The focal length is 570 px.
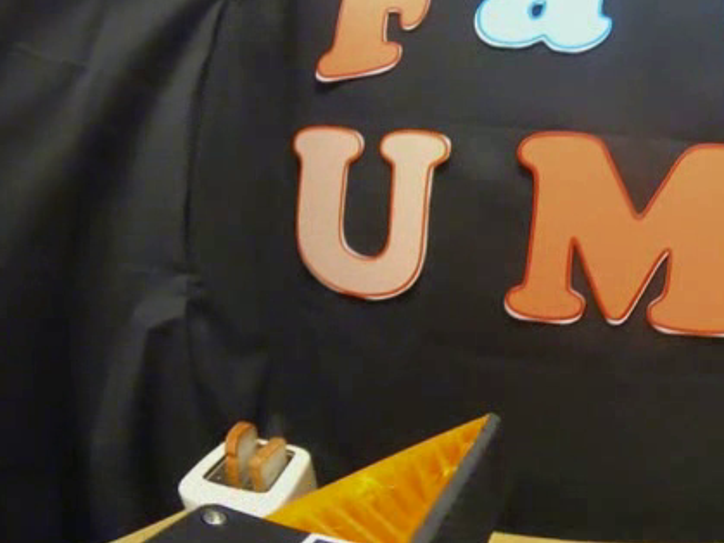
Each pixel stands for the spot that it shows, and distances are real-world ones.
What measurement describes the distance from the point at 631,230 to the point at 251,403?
0.804 m

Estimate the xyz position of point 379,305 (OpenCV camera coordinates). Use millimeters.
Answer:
(26, 60, 918)

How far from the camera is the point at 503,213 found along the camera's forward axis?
2.625 ft

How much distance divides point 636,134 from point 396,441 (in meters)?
0.679

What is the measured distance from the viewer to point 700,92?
645mm

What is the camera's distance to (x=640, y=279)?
70.1 cm

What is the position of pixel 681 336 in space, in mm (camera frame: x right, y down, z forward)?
(422, 113, 678)

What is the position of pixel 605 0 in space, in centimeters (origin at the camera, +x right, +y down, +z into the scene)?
(33.7, -47.6, 71.2)

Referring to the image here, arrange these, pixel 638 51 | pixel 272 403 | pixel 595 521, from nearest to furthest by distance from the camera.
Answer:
pixel 638 51, pixel 595 521, pixel 272 403

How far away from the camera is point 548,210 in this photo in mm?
762

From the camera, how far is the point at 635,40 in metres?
0.690

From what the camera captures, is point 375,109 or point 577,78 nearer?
point 577,78

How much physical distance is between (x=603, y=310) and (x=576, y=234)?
129 millimetres

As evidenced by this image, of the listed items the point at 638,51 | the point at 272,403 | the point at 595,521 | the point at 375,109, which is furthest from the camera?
the point at 272,403

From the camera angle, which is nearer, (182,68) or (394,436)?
(394,436)

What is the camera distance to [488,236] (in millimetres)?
813

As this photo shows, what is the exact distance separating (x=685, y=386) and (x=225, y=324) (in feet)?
2.701

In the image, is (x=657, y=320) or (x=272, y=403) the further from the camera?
(x=272, y=403)

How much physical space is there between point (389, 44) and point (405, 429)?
2.369 feet

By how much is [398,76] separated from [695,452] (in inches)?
31.96

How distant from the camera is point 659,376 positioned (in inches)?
27.45

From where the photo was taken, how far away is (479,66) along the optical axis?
32.24 inches

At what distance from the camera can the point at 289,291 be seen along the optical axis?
101.9 cm
